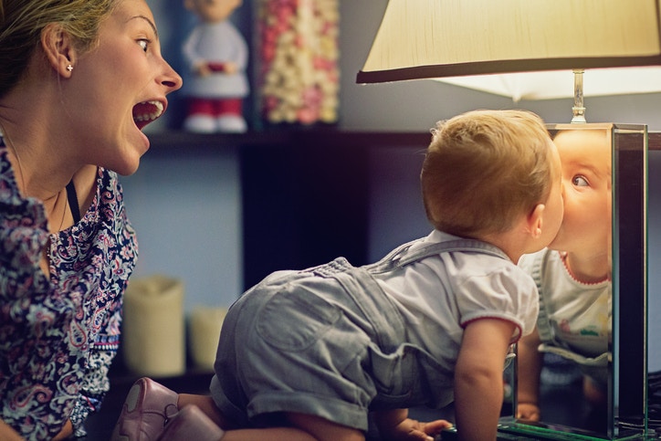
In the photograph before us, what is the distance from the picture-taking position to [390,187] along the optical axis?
6.34 feet

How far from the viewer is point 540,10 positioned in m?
0.85

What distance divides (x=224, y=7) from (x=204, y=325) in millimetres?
810

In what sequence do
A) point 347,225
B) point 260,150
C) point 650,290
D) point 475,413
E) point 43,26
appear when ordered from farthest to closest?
point 260,150 > point 347,225 > point 650,290 > point 43,26 > point 475,413

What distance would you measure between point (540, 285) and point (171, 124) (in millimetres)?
1634

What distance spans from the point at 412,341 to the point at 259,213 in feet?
5.31

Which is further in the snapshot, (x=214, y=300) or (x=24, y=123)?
(x=214, y=300)

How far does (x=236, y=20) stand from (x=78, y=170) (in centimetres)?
148

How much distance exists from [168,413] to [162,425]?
15 mm

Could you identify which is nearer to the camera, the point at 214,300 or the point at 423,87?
the point at 423,87

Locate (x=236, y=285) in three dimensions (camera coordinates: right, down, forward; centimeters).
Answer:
(-27, 18, 255)

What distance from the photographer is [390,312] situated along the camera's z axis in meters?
0.87

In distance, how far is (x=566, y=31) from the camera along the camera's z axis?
2.75 ft

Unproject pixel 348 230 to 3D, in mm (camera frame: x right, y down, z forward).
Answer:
(41, 23, 2045)

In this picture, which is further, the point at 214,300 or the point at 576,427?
the point at 214,300

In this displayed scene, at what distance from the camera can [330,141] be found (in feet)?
7.06

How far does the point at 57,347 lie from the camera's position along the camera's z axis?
95 centimetres

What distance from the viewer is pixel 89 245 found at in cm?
109

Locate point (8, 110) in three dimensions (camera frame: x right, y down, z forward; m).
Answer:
(-0.36, -0.12, 0.99)

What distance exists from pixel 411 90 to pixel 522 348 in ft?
3.95

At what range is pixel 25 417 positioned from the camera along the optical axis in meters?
0.96

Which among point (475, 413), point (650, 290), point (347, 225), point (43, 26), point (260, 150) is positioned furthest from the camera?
point (260, 150)

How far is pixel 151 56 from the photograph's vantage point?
3.39 feet
